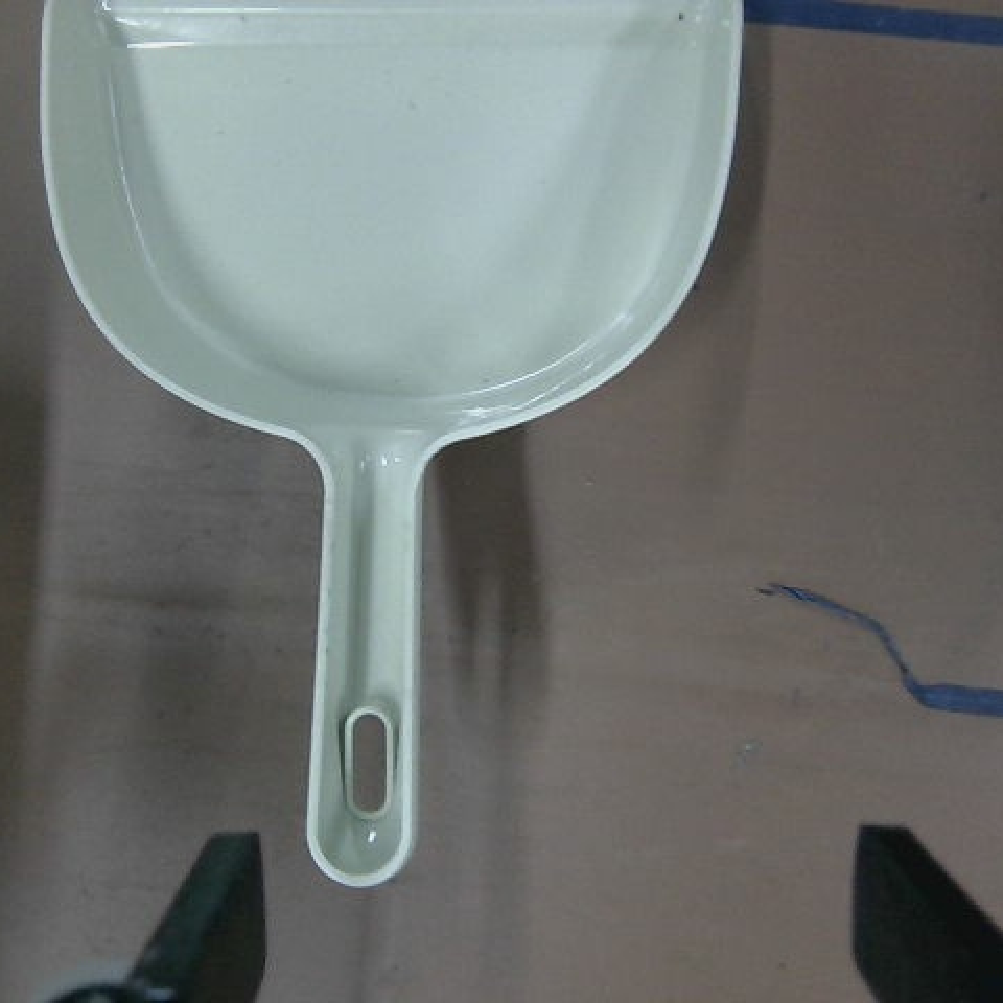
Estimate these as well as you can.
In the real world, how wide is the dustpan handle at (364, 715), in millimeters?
29
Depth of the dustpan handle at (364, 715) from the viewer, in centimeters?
29.3
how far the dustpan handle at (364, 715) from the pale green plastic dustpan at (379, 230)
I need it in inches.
6.8
